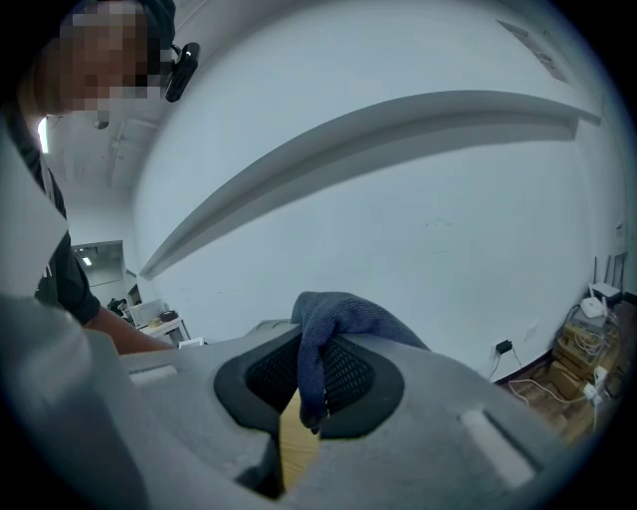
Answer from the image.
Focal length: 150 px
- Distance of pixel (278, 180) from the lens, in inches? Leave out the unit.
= 26.1
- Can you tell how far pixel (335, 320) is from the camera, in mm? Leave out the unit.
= 88
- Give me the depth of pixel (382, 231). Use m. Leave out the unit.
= 0.540
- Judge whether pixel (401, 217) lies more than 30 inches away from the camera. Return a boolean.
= False
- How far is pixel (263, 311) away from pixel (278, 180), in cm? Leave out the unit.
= 69.7
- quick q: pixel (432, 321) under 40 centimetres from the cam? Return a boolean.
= False
